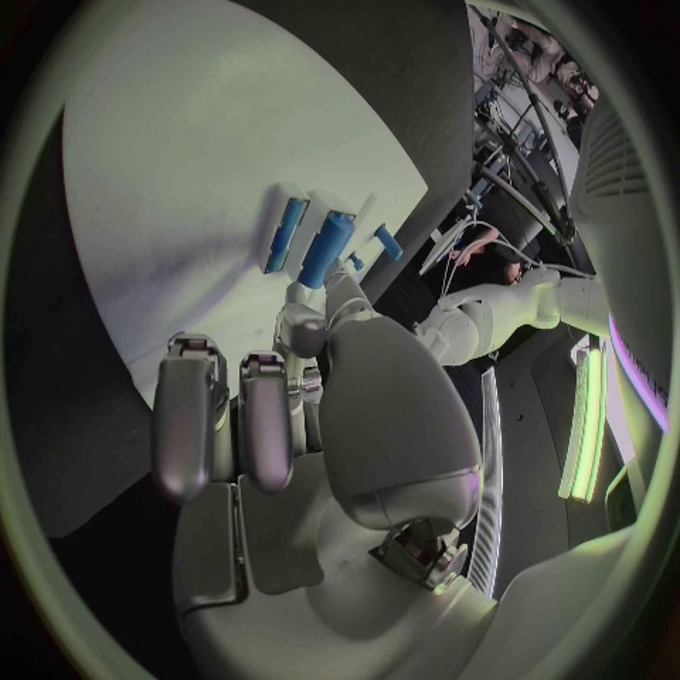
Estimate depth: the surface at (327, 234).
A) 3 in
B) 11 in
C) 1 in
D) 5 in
D
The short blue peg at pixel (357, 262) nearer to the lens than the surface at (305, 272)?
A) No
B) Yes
A
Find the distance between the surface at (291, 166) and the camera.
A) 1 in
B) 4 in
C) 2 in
B
